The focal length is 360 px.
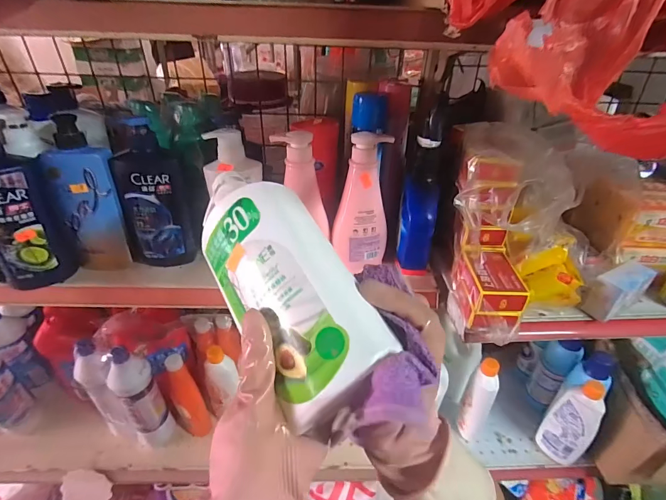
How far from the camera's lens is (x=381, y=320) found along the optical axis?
0.234 m

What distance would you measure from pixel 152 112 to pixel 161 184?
0.133 meters

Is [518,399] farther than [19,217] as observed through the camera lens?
Yes

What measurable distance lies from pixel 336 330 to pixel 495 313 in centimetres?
32.0

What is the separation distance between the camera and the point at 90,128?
62.1 cm

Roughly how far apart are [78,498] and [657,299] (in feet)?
3.678

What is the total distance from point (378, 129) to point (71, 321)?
0.731 metres

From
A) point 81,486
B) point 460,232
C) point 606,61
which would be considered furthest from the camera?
point 81,486

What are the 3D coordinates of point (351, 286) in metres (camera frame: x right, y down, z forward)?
(0.013, 0.025, 0.245)

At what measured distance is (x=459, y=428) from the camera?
0.790m

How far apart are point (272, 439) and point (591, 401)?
68.2 cm

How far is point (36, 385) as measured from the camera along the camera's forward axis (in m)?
0.838

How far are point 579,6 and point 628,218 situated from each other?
445 millimetres

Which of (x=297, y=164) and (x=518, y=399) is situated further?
(x=518, y=399)

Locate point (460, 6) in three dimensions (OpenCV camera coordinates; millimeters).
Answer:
(91, -174, 252)

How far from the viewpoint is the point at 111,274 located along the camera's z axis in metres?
0.610

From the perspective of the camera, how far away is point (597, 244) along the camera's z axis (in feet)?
1.944

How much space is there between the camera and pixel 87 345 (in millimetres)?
664

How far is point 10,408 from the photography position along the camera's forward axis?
0.754m

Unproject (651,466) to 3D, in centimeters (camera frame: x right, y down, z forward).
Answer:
(57.3, 38.8, 64.0)

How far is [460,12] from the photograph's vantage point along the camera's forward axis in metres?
0.254

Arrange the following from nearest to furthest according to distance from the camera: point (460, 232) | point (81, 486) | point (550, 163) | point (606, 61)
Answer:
point (606, 61) < point (550, 163) < point (460, 232) < point (81, 486)

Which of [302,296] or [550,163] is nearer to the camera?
[302,296]
